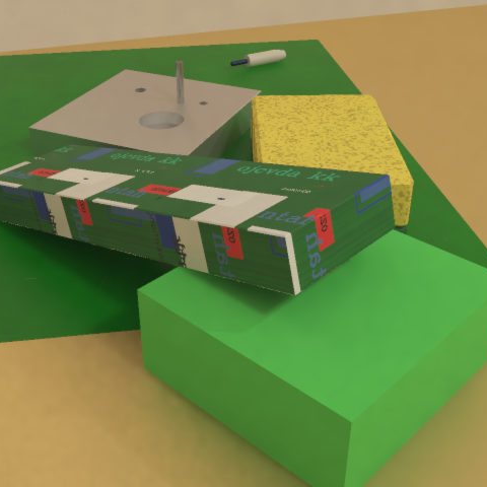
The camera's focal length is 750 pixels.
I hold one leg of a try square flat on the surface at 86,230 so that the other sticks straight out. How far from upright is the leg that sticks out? 90 deg
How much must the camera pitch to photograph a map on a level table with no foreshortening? 58 deg
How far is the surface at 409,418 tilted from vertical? 0 deg
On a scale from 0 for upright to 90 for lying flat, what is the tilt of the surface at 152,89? 90 deg
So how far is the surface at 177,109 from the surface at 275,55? 0.153 metres
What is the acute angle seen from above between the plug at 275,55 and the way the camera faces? 61 deg
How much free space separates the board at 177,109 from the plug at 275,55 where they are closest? 0.075 metres
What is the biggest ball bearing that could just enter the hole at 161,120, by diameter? 0.027 metres
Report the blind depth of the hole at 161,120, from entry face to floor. 0.008 metres
